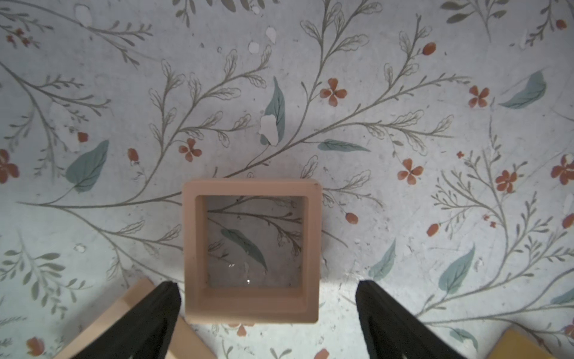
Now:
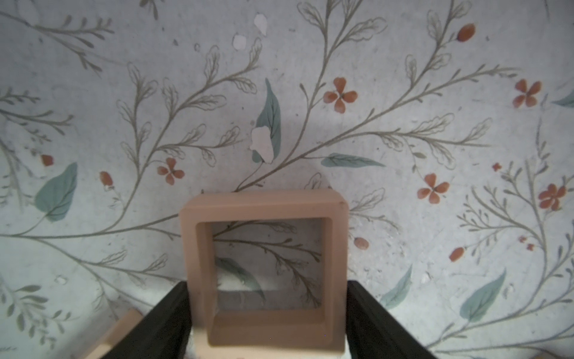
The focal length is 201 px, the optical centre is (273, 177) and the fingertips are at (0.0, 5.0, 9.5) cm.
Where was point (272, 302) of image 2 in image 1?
[273, 272]
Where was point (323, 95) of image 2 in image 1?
[319, 91]
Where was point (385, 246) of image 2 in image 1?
[372, 221]
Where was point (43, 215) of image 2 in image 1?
[72, 186]
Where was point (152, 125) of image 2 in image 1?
[177, 110]
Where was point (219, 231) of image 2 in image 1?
[229, 204]
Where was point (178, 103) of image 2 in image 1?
[201, 93]
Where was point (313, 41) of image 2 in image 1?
[312, 49]
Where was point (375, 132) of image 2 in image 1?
[361, 122]
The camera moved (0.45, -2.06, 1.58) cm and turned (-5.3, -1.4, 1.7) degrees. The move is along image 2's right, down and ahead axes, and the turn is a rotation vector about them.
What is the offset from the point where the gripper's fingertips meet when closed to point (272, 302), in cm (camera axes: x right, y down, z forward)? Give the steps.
In image 1: (273, 272)
Lens distortion: small
With the camera's turn undone = (273, 272) rotated by (5.3, 1.4, -1.7) degrees = (280, 250)
Shift in y = 250 − 302 = -52 px
Pixels from centre = 250 − 177 = 73 px
Depth = (focal length × move down − pixels from centre × move ahead) / shift = (201 × (-2.06) − 73 × 1.58) / (-52) = (-414.06 − 115.34) / (-52) = -529.4 / (-52) = 10.2 cm
Right of the camera ≈ 0.0 cm
Down from the camera ≈ 5.9 cm
From the fingertips = (right, down, depth) − fingertips = (0.0, 5.9, 10.2) − (0.0, 5.0, 9.5) = (0.0, 0.9, 0.7) cm
Between the fingers? maybe
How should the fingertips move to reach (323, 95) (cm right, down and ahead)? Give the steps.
In image 1: (319, 91)
Lens distortion: small
With the camera's turn undone = (319, 91) rotated by (5.3, 1.4, -1.7) degrees = (323, 66)
Shift in y = 66 − 95 = -29 px
Pixels from centre = 66 − 177 = -111 px
Depth = (focal length × move down − pixels from centre × move ahead) / shift = (201 × (-2.06) − (-111) × 1.58) / (-29) = (-414.06 − (-175.38)) / (-29) = -238.68 / (-29) = 8.2 cm
Right of the camera ≈ 2.0 cm
Down from the camera ≈ -3.2 cm
From the fingertips = (right, down, depth) − fingertips = (2.0, -3.2, 8.2) − (0.0, 5.0, 9.5) = (2.0, -8.2, -1.3) cm
Between the fingers? no
